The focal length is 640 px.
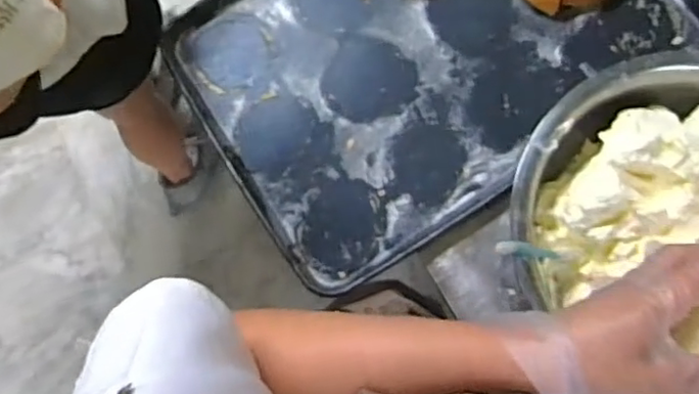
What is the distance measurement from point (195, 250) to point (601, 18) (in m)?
1.13

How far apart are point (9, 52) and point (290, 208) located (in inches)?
14.17

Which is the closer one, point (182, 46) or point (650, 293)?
point (650, 293)

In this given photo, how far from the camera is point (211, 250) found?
1605 mm

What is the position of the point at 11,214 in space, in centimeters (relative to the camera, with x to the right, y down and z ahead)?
(-86.1, 4.0, 169.1)

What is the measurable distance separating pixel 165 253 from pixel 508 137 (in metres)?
1.08

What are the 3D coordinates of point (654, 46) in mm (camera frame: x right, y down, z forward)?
(392, -193, 798)

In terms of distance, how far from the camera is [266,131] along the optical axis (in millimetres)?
791

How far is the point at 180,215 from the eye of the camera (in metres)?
1.60

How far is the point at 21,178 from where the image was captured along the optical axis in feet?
5.57

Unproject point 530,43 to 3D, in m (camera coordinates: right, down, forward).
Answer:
(0.235, -0.199, 0.811)

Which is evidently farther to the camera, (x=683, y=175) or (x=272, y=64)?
(x=272, y=64)

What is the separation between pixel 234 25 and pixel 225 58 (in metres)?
0.05

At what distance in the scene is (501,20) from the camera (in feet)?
2.65

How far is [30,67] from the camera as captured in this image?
518 millimetres

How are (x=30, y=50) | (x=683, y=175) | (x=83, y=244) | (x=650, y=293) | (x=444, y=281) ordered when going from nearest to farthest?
(x=650, y=293) → (x=30, y=50) → (x=683, y=175) → (x=444, y=281) → (x=83, y=244)

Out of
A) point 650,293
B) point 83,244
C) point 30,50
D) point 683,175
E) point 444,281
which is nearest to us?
point 650,293

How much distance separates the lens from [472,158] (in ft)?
2.56

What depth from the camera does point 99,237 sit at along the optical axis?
65.89 inches

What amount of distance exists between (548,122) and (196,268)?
1134 mm

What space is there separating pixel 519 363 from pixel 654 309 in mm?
90

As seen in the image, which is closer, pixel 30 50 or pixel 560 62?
pixel 30 50

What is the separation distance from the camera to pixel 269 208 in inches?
30.79
